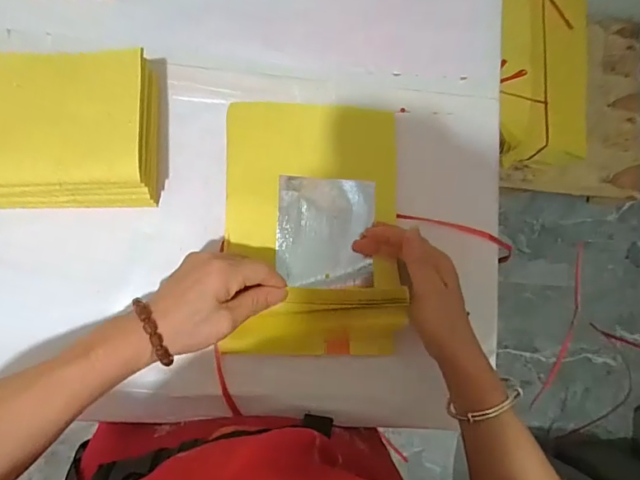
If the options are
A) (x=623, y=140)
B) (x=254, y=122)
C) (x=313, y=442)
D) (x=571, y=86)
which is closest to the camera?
(x=313, y=442)

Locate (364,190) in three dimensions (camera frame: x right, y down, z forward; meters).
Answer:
(0.042, -0.047, 0.436)

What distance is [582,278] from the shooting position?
1459mm

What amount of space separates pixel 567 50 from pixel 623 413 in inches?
43.12

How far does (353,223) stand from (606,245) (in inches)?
53.11

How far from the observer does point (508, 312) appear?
4.653ft

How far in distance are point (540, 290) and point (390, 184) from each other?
1.245 meters

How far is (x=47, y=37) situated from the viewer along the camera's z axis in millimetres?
423

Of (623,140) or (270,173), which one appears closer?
(270,173)

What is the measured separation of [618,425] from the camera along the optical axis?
140.9cm

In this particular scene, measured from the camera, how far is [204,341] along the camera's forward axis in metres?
0.328

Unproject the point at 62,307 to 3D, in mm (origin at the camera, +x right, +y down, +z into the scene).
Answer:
(-262, 68, 471)

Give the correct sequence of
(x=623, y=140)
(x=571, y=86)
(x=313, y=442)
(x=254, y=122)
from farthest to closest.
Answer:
1. (x=623, y=140)
2. (x=571, y=86)
3. (x=254, y=122)
4. (x=313, y=442)

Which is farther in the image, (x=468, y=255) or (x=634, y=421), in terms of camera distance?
(x=634, y=421)

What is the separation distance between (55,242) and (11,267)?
4.6 centimetres

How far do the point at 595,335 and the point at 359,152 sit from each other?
1360mm

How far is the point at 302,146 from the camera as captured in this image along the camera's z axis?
43.2cm

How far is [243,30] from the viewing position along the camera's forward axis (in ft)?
1.627

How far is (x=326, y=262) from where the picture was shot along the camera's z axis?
1.391 ft

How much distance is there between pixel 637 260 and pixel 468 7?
1.363 meters

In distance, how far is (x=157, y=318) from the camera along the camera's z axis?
1.055ft

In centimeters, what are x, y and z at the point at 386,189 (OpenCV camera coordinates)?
(6.2, -4.8, 43.9)

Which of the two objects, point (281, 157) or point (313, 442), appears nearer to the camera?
point (313, 442)
